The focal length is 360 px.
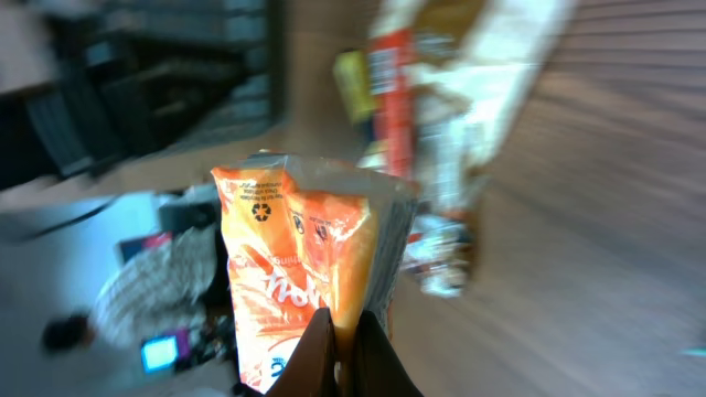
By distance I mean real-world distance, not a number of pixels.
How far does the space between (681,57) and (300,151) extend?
1.482 ft

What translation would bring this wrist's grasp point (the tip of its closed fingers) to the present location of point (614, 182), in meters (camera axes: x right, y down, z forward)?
(0.135, -0.042, 0.085)

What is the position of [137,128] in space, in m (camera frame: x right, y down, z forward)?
(-0.123, -0.040, 0.206)

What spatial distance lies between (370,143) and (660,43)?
0.702 feet

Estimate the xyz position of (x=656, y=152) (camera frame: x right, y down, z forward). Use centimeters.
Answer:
(14.1, -2.1, 16.3)

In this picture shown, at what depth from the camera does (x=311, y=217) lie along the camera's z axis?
91 mm

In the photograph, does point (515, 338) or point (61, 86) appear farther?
point (515, 338)

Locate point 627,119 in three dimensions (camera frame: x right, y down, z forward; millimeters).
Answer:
(134, -38, 171)

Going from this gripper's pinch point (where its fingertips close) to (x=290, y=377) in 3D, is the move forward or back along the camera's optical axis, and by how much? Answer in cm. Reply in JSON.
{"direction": "back", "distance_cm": 3.5}

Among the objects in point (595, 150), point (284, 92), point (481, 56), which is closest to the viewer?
point (595, 150)

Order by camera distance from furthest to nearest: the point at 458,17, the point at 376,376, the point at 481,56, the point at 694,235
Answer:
the point at 458,17 → the point at 481,56 → the point at 694,235 → the point at 376,376

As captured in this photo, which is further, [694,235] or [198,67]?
[198,67]

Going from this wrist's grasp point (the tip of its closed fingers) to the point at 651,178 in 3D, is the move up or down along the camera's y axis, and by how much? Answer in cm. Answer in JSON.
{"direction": "up", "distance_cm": 4.4}

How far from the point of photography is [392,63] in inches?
10.14

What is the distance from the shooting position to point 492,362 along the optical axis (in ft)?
0.89

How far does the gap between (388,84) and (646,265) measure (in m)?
0.19

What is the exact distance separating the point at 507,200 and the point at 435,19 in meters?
0.13

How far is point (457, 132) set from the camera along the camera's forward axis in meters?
0.24

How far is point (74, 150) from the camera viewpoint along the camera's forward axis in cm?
21.7

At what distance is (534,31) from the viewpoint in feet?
0.62

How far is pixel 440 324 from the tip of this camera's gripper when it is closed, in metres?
0.25

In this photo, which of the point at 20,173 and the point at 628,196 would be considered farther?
the point at 20,173

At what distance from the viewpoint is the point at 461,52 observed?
22.0cm

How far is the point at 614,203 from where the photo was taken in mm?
181

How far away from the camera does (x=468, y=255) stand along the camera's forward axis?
277 mm

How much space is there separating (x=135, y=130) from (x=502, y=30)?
8.66 inches

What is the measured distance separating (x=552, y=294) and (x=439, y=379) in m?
0.17
